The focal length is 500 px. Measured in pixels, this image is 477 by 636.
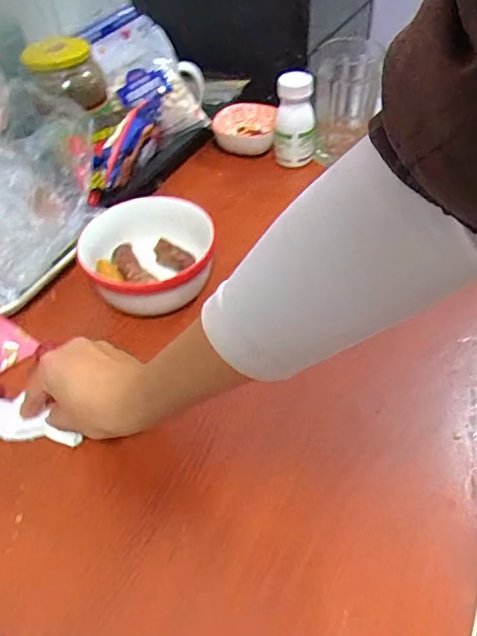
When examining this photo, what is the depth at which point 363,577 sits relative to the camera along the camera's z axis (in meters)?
0.33

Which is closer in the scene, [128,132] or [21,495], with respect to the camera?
[21,495]

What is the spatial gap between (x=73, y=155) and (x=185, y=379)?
305 mm

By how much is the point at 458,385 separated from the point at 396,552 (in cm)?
14.5

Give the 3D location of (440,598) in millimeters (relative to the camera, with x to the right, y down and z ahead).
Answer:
(124, 171, 315)

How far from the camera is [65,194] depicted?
48.0cm

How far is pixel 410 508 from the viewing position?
358 mm

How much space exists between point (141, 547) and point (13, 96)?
1.407 ft

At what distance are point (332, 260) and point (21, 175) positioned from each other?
0.36 m

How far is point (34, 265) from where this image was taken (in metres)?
0.47

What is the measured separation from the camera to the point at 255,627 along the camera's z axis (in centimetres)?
31.5

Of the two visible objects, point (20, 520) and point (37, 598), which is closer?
point (37, 598)

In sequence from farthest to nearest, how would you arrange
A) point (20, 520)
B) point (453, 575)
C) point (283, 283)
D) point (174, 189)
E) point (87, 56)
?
1. point (174, 189)
2. point (87, 56)
3. point (20, 520)
4. point (453, 575)
5. point (283, 283)

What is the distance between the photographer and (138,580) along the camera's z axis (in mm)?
331

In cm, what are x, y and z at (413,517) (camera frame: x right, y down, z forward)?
(12.1, 13.7, 35.4)

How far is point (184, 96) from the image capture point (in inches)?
24.34

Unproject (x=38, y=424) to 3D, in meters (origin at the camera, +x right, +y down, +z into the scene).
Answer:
(-0.154, 0.081, 0.397)

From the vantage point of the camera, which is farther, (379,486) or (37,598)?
(379,486)

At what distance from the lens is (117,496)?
1.201 ft

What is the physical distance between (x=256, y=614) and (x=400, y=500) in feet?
0.41

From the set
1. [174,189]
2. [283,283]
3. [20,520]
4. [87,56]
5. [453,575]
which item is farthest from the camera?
[174,189]

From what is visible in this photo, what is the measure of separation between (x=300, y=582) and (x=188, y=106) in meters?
0.54

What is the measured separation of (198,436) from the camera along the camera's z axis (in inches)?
15.49
